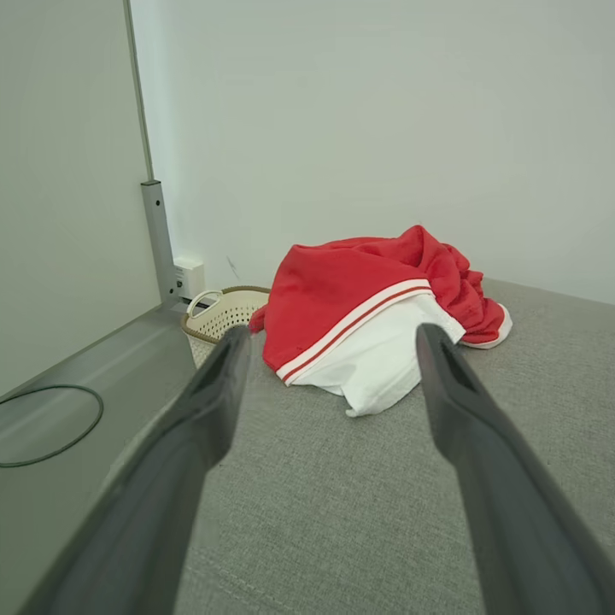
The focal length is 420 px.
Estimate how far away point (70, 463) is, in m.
0.696
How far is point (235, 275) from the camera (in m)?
0.984
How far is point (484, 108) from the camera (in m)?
0.629
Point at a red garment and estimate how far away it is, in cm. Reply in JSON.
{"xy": [346, 278], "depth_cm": 37.8}
